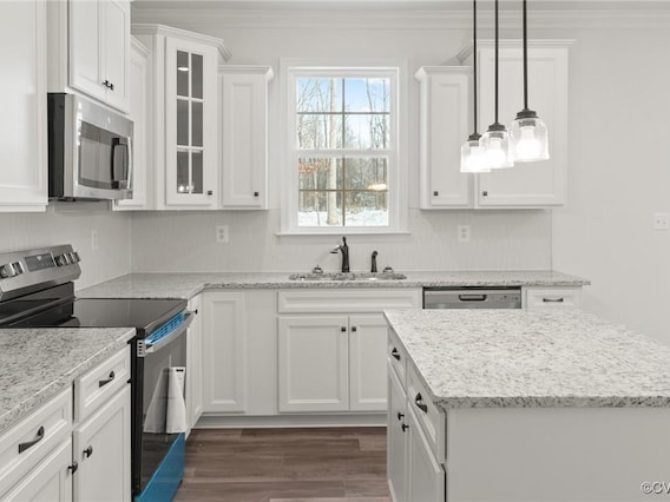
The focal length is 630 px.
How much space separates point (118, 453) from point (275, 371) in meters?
1.67

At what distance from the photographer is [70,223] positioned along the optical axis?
10.6 feet

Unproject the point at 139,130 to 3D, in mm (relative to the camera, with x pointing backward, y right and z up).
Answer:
(-3584, -1108, 687)

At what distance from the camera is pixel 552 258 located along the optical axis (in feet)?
14.3

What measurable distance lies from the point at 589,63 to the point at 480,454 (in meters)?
3.64

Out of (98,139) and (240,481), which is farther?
(240,481)

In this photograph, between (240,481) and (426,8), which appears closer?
(240,481)

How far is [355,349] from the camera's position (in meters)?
3.77

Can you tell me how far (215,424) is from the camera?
385 cm

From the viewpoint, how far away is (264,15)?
4217mm

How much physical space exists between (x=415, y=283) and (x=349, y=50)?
1.70 m

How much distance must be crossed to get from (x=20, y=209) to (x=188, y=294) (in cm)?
124

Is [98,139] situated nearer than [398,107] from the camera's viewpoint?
Yes

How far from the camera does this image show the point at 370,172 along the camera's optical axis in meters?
4.43

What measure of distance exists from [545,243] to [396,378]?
243 centimetres

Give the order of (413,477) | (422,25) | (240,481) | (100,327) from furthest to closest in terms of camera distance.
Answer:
(422,25)
(240,481)
(100,327)
(413,477)

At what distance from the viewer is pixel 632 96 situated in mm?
4340

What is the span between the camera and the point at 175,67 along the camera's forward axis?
3761 millimetres

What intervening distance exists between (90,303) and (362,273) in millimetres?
1853

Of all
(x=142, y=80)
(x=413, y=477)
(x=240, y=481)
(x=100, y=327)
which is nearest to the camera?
(x=413, y=477)

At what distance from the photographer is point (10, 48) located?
6.58ft

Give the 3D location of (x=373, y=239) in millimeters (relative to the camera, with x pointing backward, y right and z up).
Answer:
(-4327, 263, 77)

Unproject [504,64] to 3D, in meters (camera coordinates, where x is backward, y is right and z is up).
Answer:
(-3.93, 1.06, 1.17)
